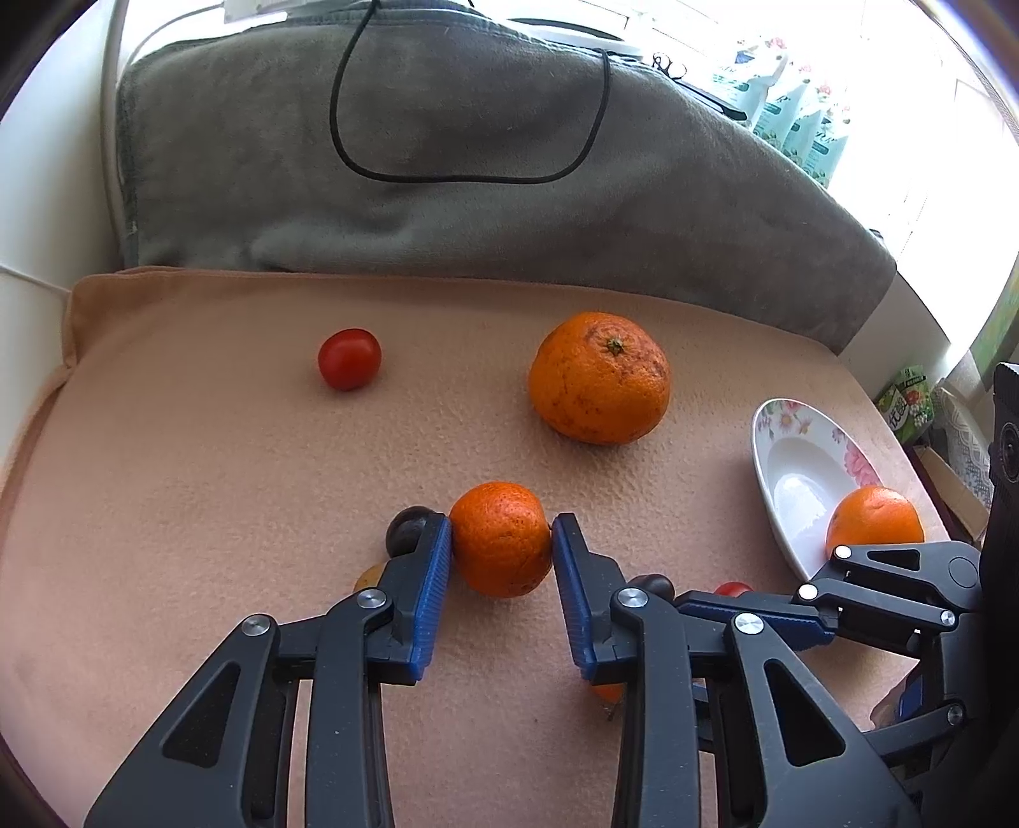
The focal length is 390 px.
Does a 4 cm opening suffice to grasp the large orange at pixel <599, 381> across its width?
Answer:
No
